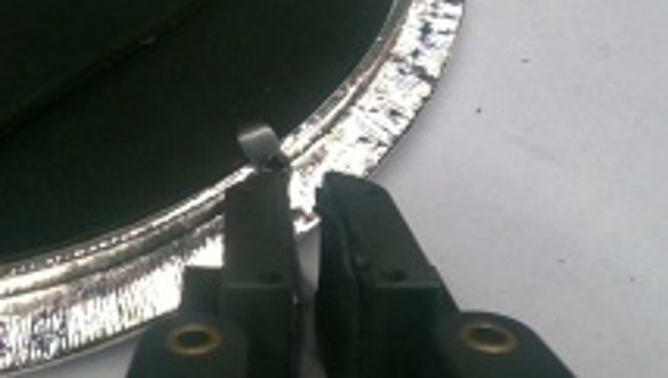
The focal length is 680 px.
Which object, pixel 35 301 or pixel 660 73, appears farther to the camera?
pixel 660 73

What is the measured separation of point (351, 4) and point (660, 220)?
0.228 feet

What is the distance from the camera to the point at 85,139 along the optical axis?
9.4 cm

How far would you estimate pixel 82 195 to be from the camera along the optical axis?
0.09 m

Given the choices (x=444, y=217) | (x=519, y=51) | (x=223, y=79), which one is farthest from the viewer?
(x=519, y=51)

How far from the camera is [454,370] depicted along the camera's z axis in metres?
0.06

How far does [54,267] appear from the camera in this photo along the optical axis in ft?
0.27

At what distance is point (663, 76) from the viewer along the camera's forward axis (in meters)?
0.15

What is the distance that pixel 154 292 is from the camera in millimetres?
85

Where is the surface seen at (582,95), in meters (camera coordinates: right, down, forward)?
(0.050, -0.019, 0.147)

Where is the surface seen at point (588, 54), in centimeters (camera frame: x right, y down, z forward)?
(5.3, -2.9, 15.3)

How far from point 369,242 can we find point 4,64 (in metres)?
0.06

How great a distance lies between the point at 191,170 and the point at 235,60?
23 millimetres

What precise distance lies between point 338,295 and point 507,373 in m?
0.02

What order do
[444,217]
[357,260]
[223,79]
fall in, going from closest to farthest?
[357,260]
[223,79]
[444,217]

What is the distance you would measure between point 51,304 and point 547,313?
0.08 m

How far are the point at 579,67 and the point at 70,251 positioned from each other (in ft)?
0.37

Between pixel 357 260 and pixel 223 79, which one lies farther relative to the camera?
pixel 223 79

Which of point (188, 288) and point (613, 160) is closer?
point (188, 288)

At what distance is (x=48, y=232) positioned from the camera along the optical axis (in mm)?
85

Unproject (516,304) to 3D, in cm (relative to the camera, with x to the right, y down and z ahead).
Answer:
(3.0, 2.0, 12.0)

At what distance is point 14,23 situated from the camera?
0.336 feet

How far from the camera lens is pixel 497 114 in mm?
140
